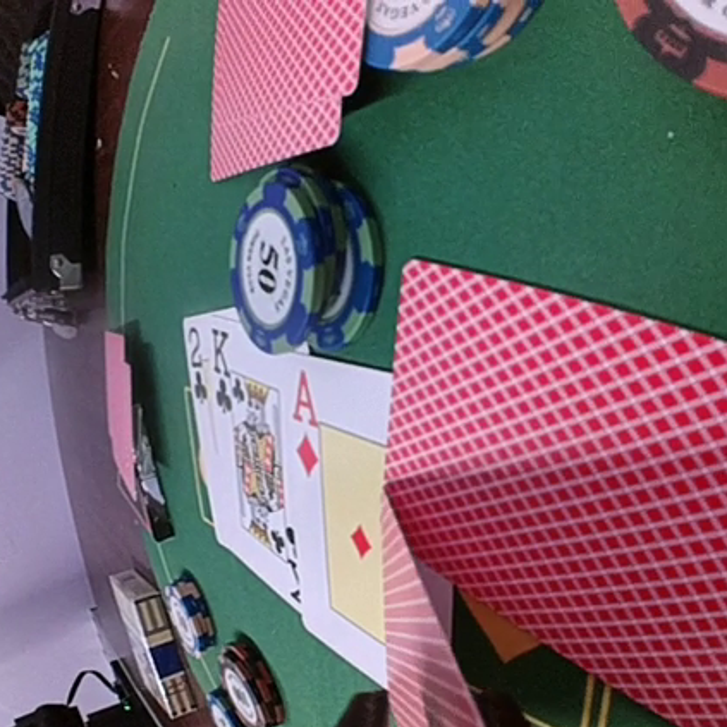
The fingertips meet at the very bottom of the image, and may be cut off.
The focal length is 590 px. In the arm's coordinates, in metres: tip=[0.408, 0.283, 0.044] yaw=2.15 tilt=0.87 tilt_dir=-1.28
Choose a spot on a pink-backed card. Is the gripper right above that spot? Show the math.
Pink-backed card: pixel (633, 482)
Spot straight below the gripper: (433, 720)
Offset right in the image ≈ 0.020 m
Offset up in the image ≈ 0.043 m
Image right, in the arm's axes = (cos(yaw), sin(yaw)) = (cos(2.15), sin(2.15)) = (-0.547, 0.837)
Image up, in the arm's axes = (-sin(yaw), cos(yaw)) = (-0.837, -0.547)
Move = offset right × image right + offset up × image up = 0.020 × (-0.547, 0.837) + 0.043 × (-0.837, -0.547) = (-0.047, -0.007) m
New position = tip + move = (0.408, 0.283) + (-0.047, -0.007) = (0.361, 0.276) m
Length of the move = √((-0.047)² + (-0.007)²) = 0.048 m
Lined up (within 0.02 m)? 0.048 ≥ 0.02, so no
